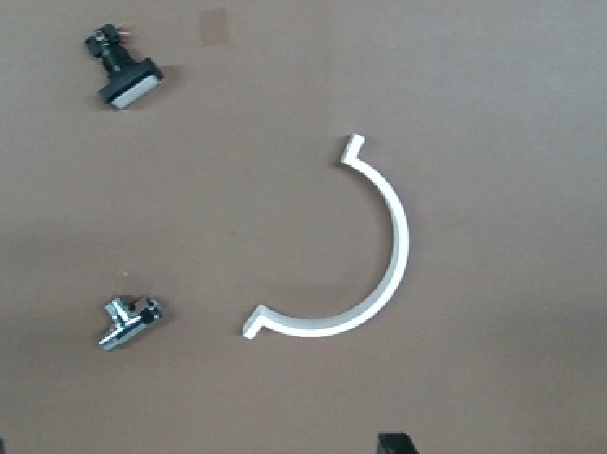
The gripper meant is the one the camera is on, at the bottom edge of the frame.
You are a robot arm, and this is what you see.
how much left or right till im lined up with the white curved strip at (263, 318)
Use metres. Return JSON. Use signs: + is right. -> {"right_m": 0.035}
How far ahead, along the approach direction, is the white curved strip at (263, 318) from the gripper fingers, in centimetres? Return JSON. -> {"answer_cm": 36.3}
